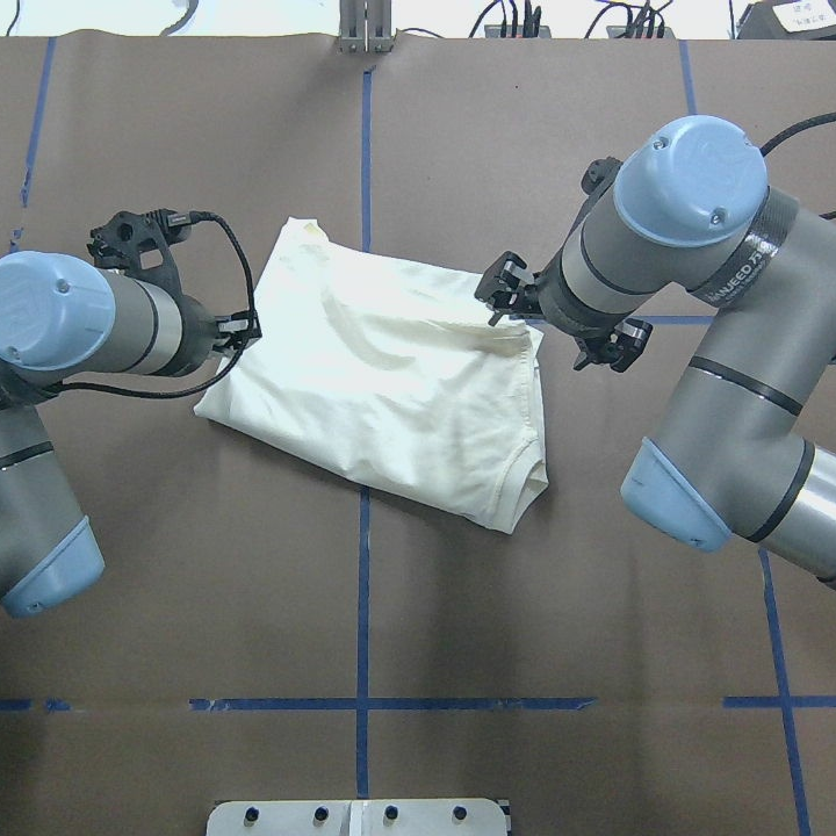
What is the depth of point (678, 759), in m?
0.739
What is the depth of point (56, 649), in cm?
76.7
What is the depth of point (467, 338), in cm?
85.8
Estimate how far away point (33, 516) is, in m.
0.568
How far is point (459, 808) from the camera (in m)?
0.713
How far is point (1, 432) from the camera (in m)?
0.564
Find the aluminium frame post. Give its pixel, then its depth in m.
(365, 27), 0.991 m
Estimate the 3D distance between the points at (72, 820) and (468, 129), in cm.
84.5
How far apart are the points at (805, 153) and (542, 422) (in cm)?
48.6
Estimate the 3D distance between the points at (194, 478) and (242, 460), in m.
0.052
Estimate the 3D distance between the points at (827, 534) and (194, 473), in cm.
57.5
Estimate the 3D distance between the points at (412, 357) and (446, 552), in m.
0.206
